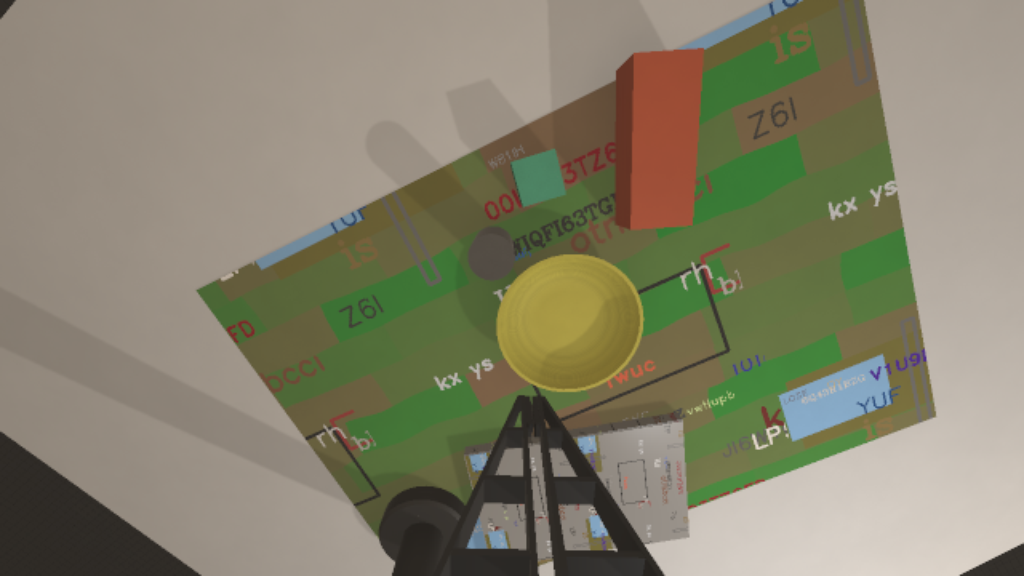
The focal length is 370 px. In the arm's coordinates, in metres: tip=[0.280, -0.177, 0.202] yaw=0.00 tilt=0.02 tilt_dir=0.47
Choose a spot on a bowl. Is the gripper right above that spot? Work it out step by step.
Bowl: pixel (570, 324)
Spot straight below the gripper: (516, 286)
Offset right in the picture ≈ 0.049 m
Offset up in the picture ≈ -0.038 m
Picture right, in the arm's axes = (cos(yaw), sin(yaw)) = (cos(0.00), sin(0.00)) = (1.000, 0.000)
Picture up, in the arm's axes = (-sin(yaw), cos(yaw)) = (0.000, 1.000)
Move = offset right * picture right + offset up * picture up = 0.049 * (1.000, 0.000) + (-0.038) * (0.000, 1.000) = (0.049, -0.038) m
New position = tip + move = (0.280, -0.177) + (0.049, -0.038) = (0.329, -0.215) m
Length of the move = sqrt(0.049^2 + (-0.038)^2) = 0.062 m
Lined up (within 0.02 m)? 0.062 >= 0.02, so no
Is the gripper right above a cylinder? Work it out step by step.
Cylinder: pixel (492, 253)
Spot straight below the gripper: (516, 286)
Offset right in the picture ≈ -0.019 m
Offset up in the picture ≈ 0.032 m
Picture right, in the arm's axes = (cos(yaw), sin(yaw)) = (cos(0.00), sin(0.00)) = (1.000, 0.000)
Picture up, in the arm's axes = (-sin(yaw), cos(yaw)) = (0.000, 1.000)
Move = offset right * picture right + offset up * picture up = -0.019 * (1.000, 0.000) + 0.032 * (0.000, 1.000) = (-0.019, 0.032) m
New position = tip + move = (0.280, -0.177) + (-0.019, 0.032) = (0.261, -0.145) m
Length of the move = sqrt((-0.019)^2 + 0.032^2) = 0.037 m
Lined up (within 0.02 m)? 0.037 >= 0.02, so no
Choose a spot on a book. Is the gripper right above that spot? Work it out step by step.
Book: pixel (626, 469)
Spot straight below the gripper: (516, 286)
Offset right in the picture ≈ 0.112 m
Offset up in the picture ≈ -0.185 m
Picture right, in the arm's axes = (cos(yaw), sin(yaw)) = (cos(0.00), sin(0.00)) = (1.000, 0.000)
Picture up, in the arm's axes = (-sin(yaw), cos(yaw)) = (0.000, 1.000)
Move = offset right * picture right + offset up * picture up = 0.112 * (1.000, 0.000) + (-0.185) * (0.000, 1.000) = (0.112, -0.185) m
New position = tip + move = (0.280, -0.177) + (0.112, -0.185) = (0.392, -0.362) m
Length of the move = sqrt(0.112^2 + (-0.185)^2) = 0.216 m
Lined up (within 0.02 m)? 0.216 >= 0.02, so no
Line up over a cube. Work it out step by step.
Cube: pixel (538, 178)
Spot straight below the gripper: (516, 286)
Offset right in the picture ≈ 0.013 m
Offset up in the picture ≈ 0.084 m
Picture right, in the arm's axes = (cos(yaw), sin(yaw)) = (cos(0.00), sin(0.00)) = (1.000, 0.000)
Picture up, in the arm's axes = (-sin(yaw), cos(yaw)) = (0.000, 1.000)
Move = offset right * picture right + offset up * picture up = 0.013 * (1.000, 0.000) + 0.084 * (0.000, 1.000) = (0.013, 0.084) m
New position = tip + move = (0.280, -0.177) + (0.013, 0.084) = (0.293, -0.093) m
Length of the move = sqrt(0.013^2 + 0.084^2) = 0.085 m
Lined up before moving (within 0.02 m)? 0.085 >= 0.02, so no
